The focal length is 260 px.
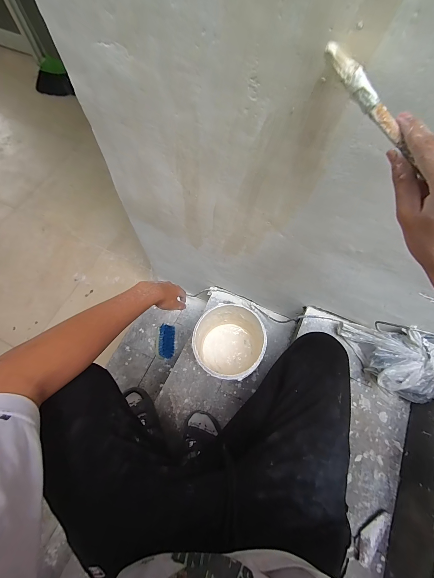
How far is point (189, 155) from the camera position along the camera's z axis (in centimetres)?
44.9

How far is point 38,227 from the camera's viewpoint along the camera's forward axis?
1506 mm

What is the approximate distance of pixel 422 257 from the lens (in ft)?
0.78

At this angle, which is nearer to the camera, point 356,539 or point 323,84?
point 323,84

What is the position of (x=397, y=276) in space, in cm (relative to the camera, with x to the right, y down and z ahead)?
(33.3, -2.3, 46.5)

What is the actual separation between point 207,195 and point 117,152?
21.0 cm

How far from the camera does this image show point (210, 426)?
2.301 feet

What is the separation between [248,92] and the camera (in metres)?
0.32

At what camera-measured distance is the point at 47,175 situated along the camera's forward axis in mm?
1729

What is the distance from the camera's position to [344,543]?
0.40m

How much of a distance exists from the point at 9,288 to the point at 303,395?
149.3 cm

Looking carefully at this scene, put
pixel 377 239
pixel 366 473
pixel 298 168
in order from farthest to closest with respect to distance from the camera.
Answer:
pixel 366 473 > pixel 377 239 > pixel 298 168

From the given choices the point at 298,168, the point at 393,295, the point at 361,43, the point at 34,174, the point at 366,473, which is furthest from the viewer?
the point at 34,174

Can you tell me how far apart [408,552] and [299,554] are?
28.3 centimetres

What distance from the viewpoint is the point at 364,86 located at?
0.22m

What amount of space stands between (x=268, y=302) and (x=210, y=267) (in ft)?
0.70

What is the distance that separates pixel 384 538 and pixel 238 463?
395mm

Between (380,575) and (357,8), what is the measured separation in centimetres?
88.6

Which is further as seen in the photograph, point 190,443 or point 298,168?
point 190,443

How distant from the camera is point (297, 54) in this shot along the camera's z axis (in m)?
0.27

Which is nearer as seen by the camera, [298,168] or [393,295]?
[298,168]

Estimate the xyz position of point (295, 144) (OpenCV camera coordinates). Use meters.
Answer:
(0.107, -0.197, 0.349)

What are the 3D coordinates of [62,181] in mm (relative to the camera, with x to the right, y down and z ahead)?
(-991, -688, 1676)
